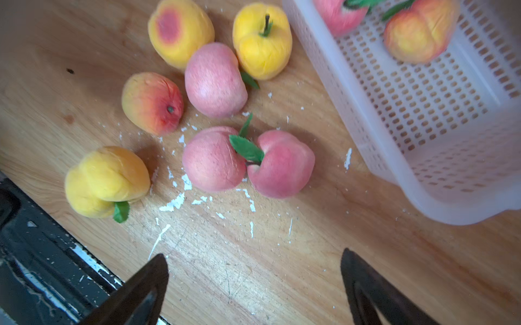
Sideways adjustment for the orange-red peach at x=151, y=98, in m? 0.122m left
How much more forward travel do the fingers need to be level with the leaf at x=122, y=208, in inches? 3.9in
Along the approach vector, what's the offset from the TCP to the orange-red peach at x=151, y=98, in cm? 15.3cm
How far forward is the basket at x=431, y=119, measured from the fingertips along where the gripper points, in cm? 18.3cm
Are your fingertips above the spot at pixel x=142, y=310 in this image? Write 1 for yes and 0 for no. 1
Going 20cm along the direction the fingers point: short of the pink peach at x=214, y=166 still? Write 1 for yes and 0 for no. 0
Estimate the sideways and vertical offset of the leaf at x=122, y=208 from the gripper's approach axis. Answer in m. 0.152m left, then 0.051m down
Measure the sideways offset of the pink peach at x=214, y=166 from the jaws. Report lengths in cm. 4.3cm left
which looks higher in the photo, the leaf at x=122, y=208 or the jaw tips the leaf at x=122, y=208
